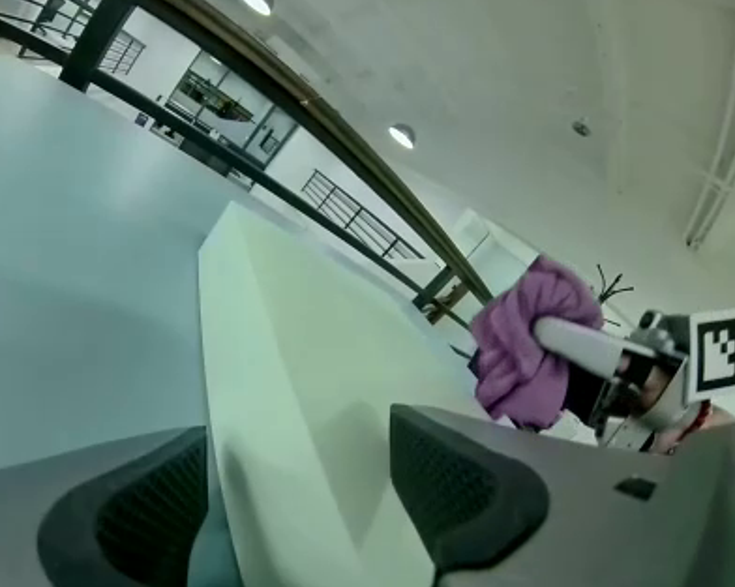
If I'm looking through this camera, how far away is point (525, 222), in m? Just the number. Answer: 4.60
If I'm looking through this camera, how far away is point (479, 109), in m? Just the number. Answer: 3.36
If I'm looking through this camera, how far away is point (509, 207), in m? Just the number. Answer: 4.61
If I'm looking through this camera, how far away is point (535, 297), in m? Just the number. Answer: 0.23
